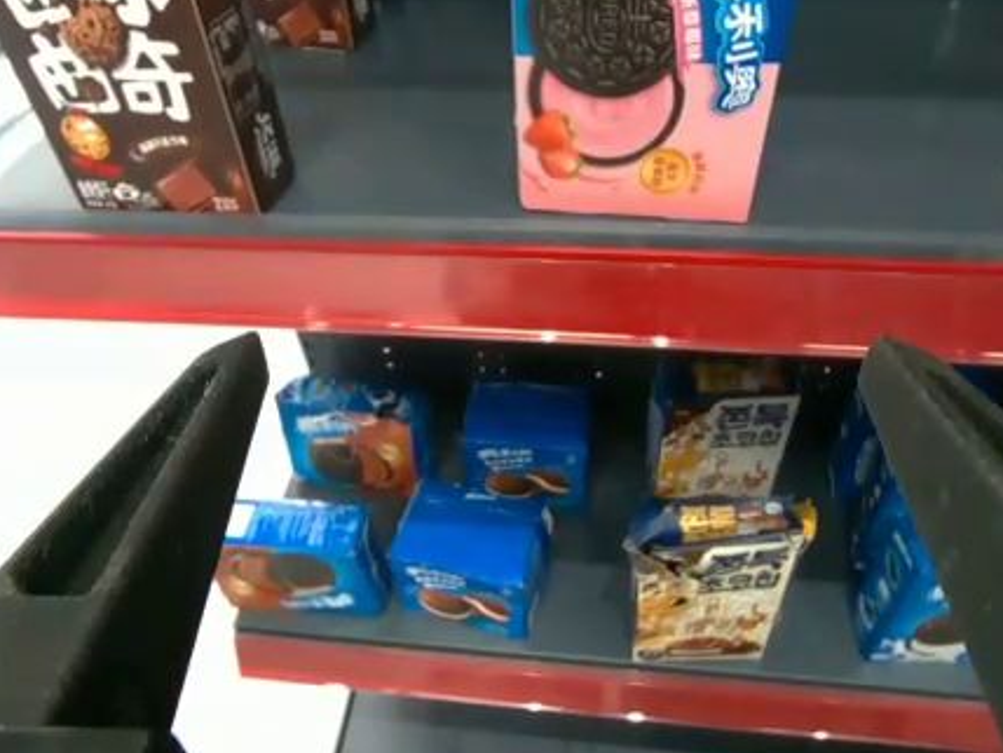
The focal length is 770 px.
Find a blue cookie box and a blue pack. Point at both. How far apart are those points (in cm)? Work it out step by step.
Blue cookie box: pixel (469, 547), depth ≈ 57.2 cm
Blue pack: pixel (303, 566), depth ≈ 58.7 cm
Difference across the image ≈ 13.0 cm
Depth difference = 58.7 − 57.2 = 1.5 cm
Straight-line distance = √(difference across the image² + depth difference²) = √(13.0² + 1.5²) = 13.1 cm
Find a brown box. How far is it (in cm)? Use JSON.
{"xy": [132, 45], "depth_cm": 27.7}
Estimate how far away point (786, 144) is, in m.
0.34
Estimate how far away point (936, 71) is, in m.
0.39
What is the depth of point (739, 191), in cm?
29.8
